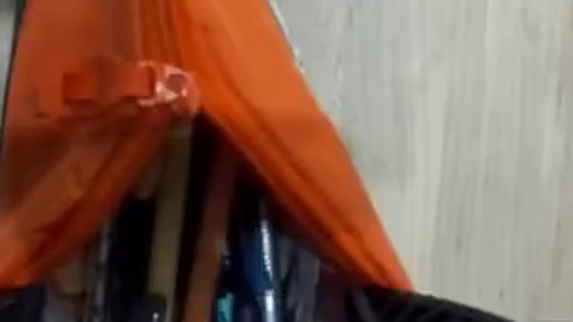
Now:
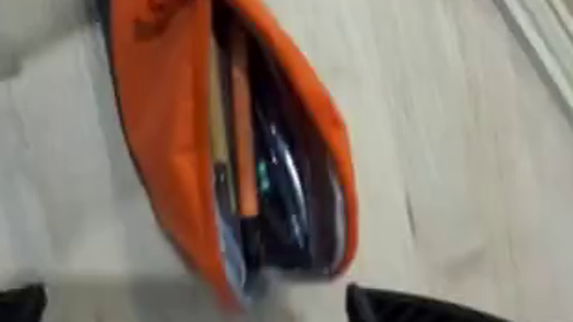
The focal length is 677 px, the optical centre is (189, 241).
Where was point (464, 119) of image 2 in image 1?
[537, 273]
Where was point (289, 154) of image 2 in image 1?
[266, 295]
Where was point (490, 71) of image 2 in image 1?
out of view
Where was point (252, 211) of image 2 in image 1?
out of view
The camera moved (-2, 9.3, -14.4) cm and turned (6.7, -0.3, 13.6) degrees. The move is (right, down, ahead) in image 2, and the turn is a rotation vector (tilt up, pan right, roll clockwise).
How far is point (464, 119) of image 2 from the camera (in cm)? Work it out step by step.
In image 1: (537, 273)
Lens distortion: small
Without the rotation = (537, 273) rotated by (-6.7, 0.3, -13.6) degrees = (550, 268)
Disparity in y = 268 - 119 = 149 px
Pixels from centre = 268 - 241 = 27 px
Depth = (focal length * move down - pixels from centre * move ahead) / disparity = (677 * 9.3 - 27 * (-14.4)) / 149 = (6296.1 - (-388.8)) / 149 = 6684.9 / 149 = 44.9 cm
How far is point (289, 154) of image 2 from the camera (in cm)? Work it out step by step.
In image 1: (266, 295)
Lens distortion: small
Without the rotation = (266, 295) rotated by (-6.7, 0.3, -13.6) degrees = (291, 355)
Disparity in y = 355 - 154 = 201 px
Pixels from centre = 355 - 241 = 114 px
Depth = (focal length * move down - pixels from centre * move ahead) / disparity = (677 * 9.3 - 114 * (-14.4)) / 201 = (6296.1 - (-1641.6)) / 201 = 7937.7 / 201 = 39.5 cm
